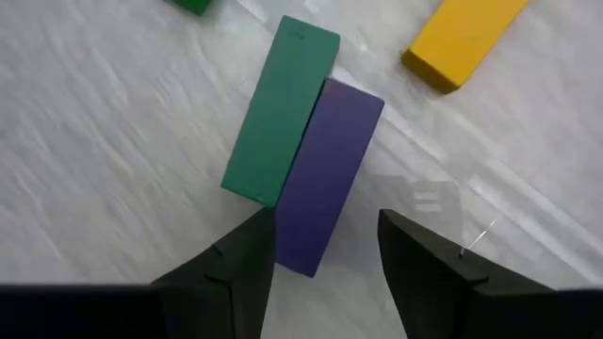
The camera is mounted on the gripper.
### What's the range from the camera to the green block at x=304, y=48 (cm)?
11.7 centimeters from the camera.

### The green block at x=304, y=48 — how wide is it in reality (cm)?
Something like 2.3 centimeters.

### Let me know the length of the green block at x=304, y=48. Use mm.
It's about 71 millimeters long.

